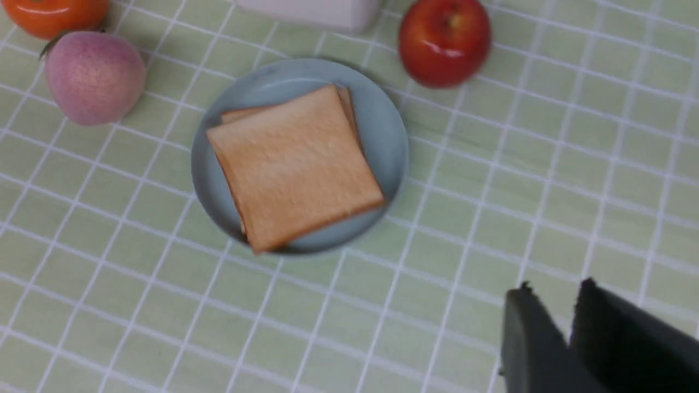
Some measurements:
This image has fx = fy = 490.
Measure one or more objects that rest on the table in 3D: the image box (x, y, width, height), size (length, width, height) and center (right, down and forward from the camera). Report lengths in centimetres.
1. pink peach: [45, 31, 101, 95], [7.2, 5.7, 7.5], [-21.0, -9.5, 43.8] cm

